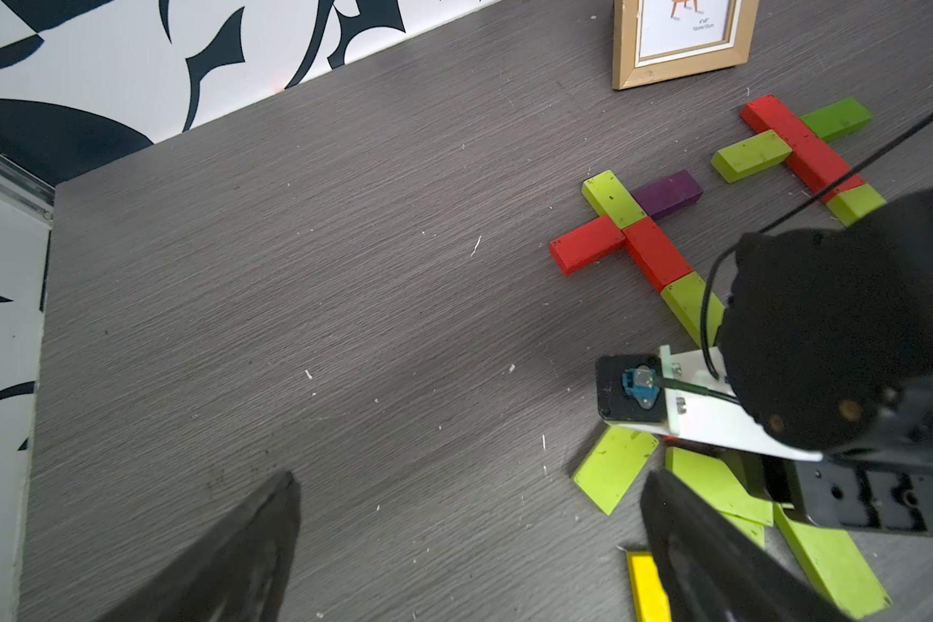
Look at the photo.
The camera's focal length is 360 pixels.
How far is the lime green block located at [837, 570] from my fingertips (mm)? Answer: Around 271 mm.
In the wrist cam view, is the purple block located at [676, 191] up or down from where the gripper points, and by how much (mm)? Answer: Up: 14 mm.
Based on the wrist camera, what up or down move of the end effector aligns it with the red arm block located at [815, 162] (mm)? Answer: Up: 37 mm.
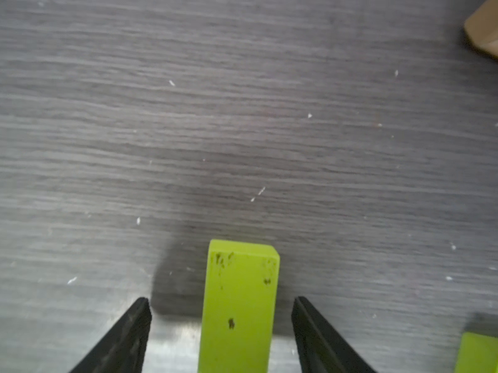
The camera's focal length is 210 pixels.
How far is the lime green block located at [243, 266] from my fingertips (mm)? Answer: Around 29 mm.
